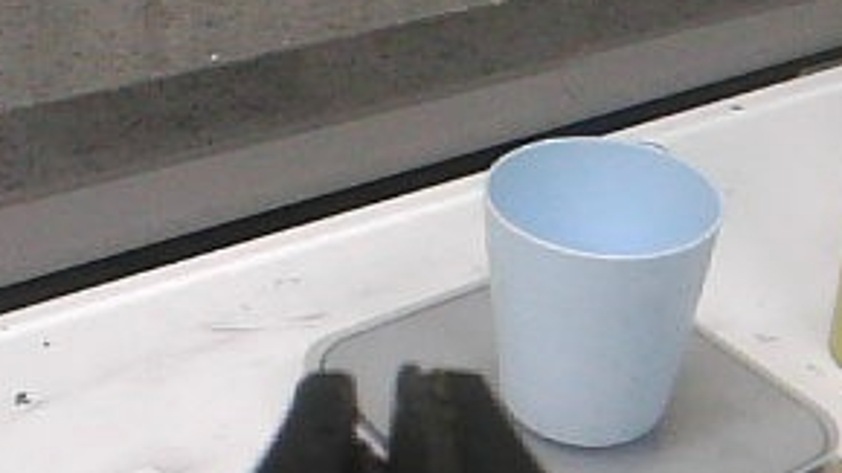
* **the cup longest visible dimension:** 4 inches
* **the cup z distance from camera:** 19 inches
